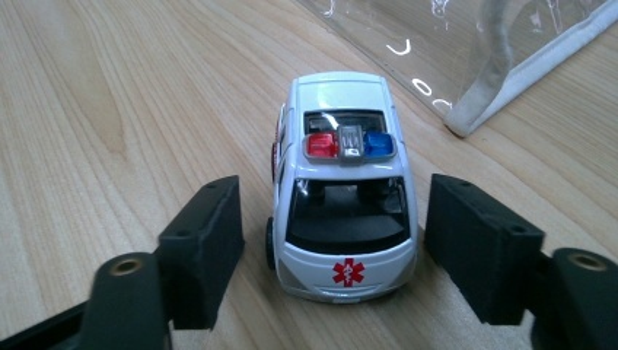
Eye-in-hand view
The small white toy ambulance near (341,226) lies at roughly 3.5 in from the camera.
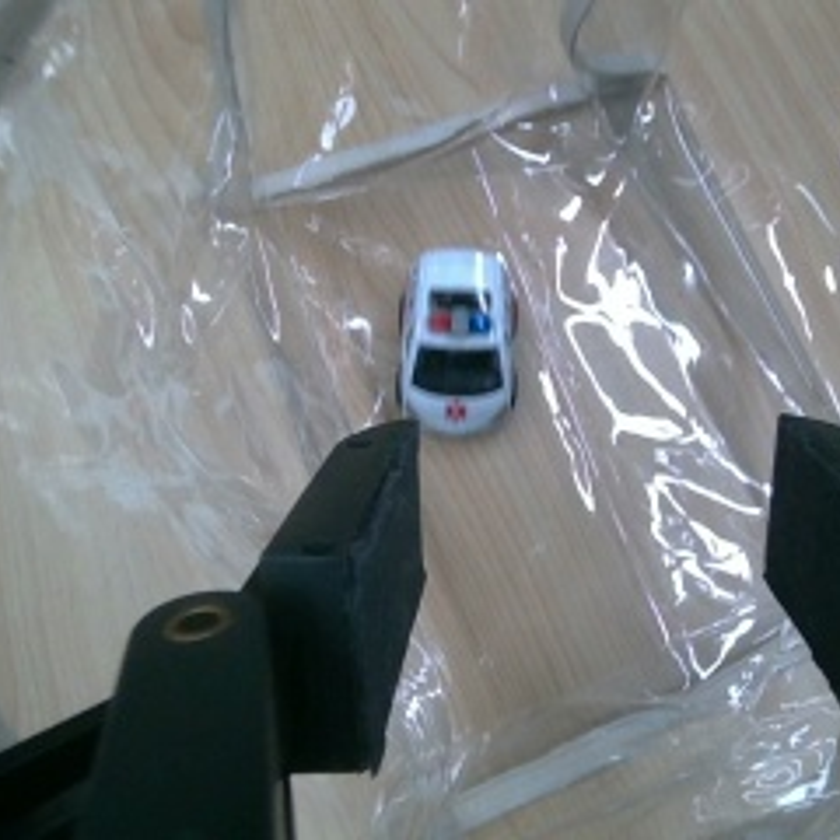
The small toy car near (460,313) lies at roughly 10.6 in from the camera.
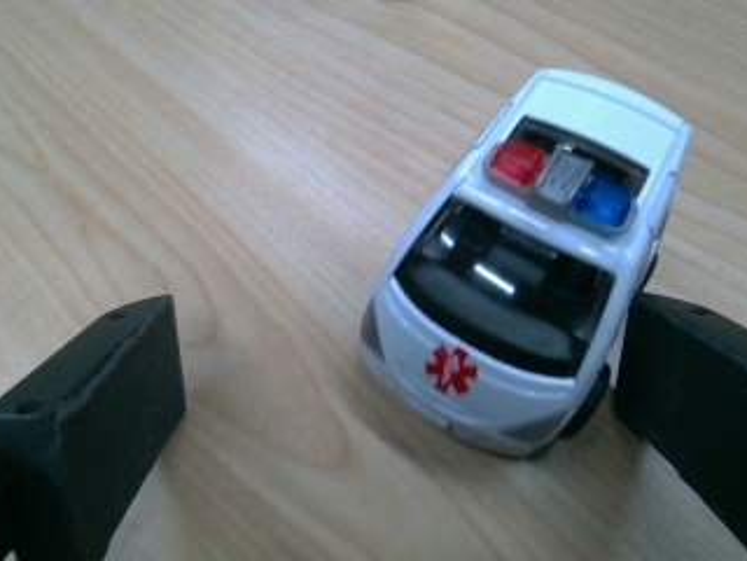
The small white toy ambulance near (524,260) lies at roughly 3.1 in from the camera.
